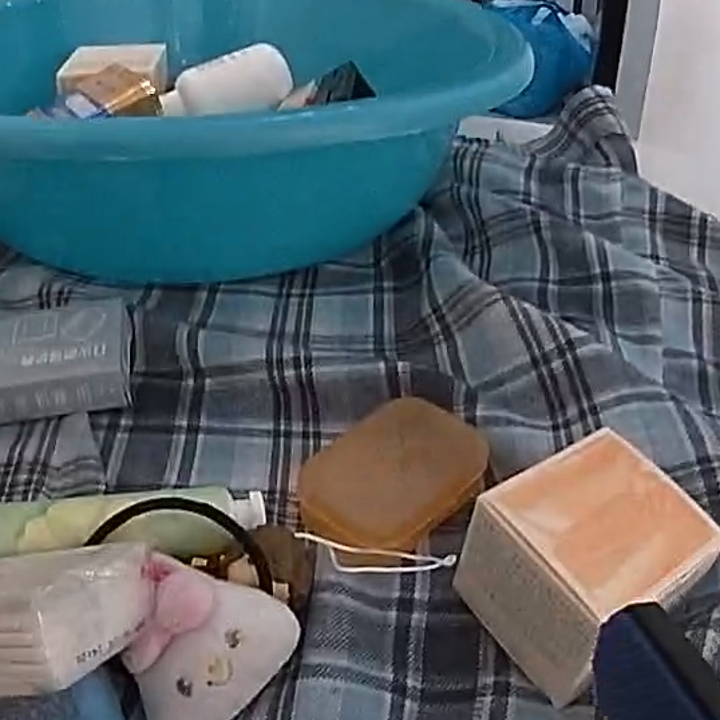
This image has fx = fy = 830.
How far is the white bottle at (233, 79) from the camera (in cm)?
45.7
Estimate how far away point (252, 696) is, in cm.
19.6
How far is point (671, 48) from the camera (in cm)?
133.9
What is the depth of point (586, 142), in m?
0.451
